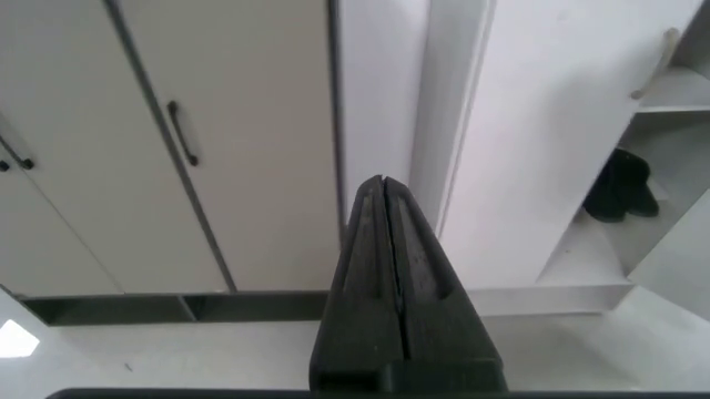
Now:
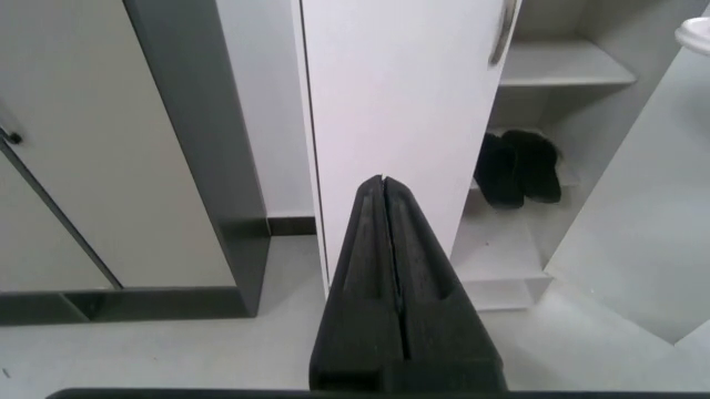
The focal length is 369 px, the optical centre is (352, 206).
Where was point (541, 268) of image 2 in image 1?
[624, 276]
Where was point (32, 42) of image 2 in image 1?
[246, 80]
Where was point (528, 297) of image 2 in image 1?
[606, 302]
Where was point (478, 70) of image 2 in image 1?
[623, 105]
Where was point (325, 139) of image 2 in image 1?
[472, 162]
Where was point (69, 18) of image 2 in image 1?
[287, 61]
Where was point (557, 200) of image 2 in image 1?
[655, 213]
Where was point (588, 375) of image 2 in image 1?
[667, 375]
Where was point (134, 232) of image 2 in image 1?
[269, 241]
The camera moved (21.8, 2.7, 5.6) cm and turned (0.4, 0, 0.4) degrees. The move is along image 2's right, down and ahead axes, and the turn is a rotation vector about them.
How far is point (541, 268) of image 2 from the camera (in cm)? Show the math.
In image 1: (624, 276)
Lens distortion: small
Without the rotation = (624, 276) rotated by (-0.4, 0, -0.4) degrees = (625, 277)
Shift in x = 625 - 541 = 84 px
Pixels from centre = 625 - 352 = 273 px
Depth = (focal length * move right - pixels from centre * move ahead) / shift = (369 * 21.8 - 273 * 5.6) / 84 = (8044.2 - 1528.8) / 84 = 6515.4 / 84 = 77.6 cm
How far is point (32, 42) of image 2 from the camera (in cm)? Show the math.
In image 1: (246, 80)
Lens distortion: small
Without the rotation = (246, 80) rotated by (-0.4, 0, -0.4) degrees = (245, 84)
Shift in x = 245 - 32 = 213 px
Pixels from centre = 245 - 352 = -107 px
Depth = (focal length * move right - pixels from centre * move ahead) / shift = (369 * 21.8 - (-107) * 5.6) / 213 = (8044.2 - (-599.2)) / 213 = 8643.4 / 213 = 40.6 cm
